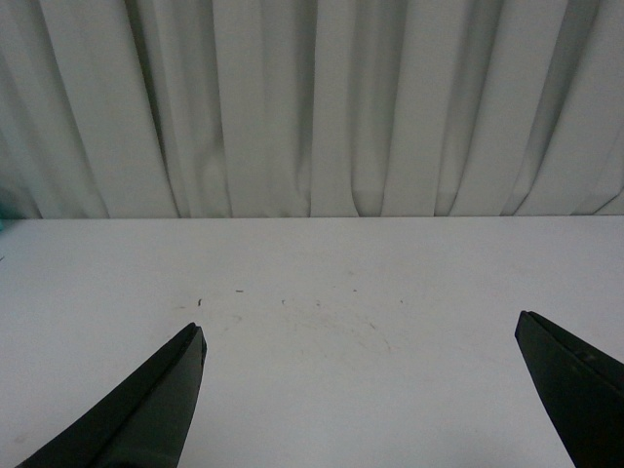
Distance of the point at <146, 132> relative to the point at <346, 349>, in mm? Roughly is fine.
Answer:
about 427 millimeters
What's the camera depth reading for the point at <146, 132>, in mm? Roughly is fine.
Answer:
about 577 millimeters
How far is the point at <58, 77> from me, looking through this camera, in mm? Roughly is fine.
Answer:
about 547 millimeters
